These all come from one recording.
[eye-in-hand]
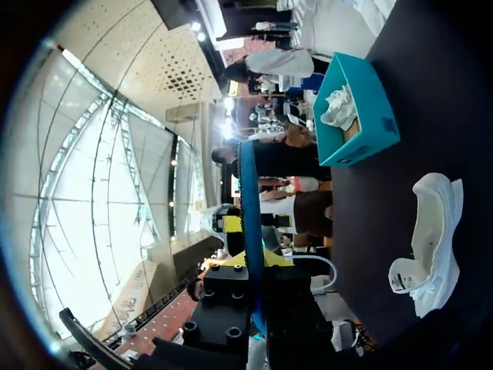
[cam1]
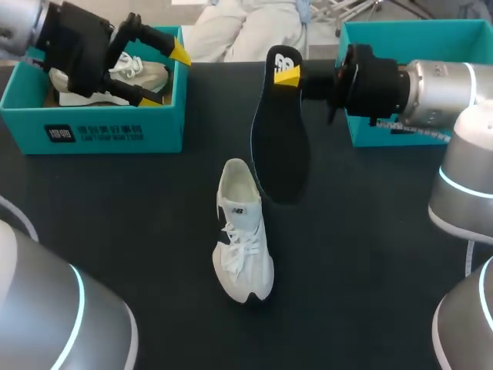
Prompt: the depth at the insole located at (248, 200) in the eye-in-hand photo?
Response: approx. 0.09 m

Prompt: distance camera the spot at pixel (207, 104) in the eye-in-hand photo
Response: approx. 5.52 m

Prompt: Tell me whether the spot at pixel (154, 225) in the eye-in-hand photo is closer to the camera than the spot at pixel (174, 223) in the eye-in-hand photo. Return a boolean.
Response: true

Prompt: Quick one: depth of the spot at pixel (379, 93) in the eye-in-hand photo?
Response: approx. 0.30 m

